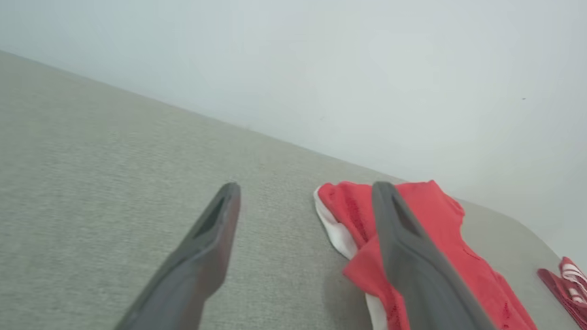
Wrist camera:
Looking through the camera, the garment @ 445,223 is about 25.7 cm away.
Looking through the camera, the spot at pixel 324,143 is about 64.1 cm away.
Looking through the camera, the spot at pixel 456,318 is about 6.1 cm away.
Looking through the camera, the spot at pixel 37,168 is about 22.4 cm away.
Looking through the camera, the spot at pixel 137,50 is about 51.0 cm away.
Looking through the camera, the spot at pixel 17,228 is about 18.4 cm away.
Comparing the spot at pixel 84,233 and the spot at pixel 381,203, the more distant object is the spot at pixel 84,233.
